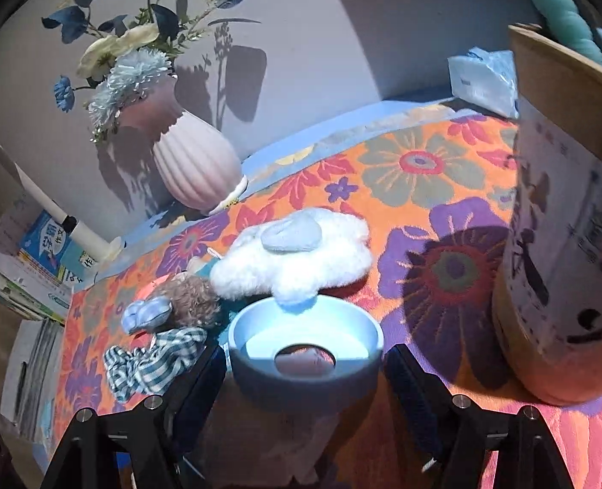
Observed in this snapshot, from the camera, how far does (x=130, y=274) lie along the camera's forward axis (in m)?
0.322

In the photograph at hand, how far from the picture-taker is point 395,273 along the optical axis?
0.144 m

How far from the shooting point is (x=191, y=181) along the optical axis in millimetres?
263

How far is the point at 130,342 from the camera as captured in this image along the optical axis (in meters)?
0.226

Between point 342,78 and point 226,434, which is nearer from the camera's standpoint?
point 226,434

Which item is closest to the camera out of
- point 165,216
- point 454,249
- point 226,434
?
point 226,434

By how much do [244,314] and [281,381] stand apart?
39 mm

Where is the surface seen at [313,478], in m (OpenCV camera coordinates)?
(0.006, 0.110, 0.088)

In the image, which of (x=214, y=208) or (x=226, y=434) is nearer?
(x=226, y=434)

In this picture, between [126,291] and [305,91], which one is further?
[305,91]

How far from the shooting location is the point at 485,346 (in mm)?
94

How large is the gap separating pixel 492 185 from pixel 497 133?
7.6 centimetres

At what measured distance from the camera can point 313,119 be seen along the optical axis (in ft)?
1.184

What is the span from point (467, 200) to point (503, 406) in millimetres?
130

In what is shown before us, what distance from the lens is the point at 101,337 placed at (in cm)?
26.8

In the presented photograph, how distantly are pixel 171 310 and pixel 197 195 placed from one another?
7.31 inches

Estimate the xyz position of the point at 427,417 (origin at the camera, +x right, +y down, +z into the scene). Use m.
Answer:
(0.040, 0.053, 0.063)

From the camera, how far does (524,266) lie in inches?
2.37

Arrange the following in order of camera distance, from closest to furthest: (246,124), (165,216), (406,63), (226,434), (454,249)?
1. (226,434)
2. (454,249)
3. (406,63)
4. (246,124)
5. (165,216)

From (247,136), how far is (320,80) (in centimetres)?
14.0

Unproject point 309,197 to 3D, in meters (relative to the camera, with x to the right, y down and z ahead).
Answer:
(0.007, -0.041, 0.227)

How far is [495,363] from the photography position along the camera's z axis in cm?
8.6

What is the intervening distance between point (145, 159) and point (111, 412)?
0.392m
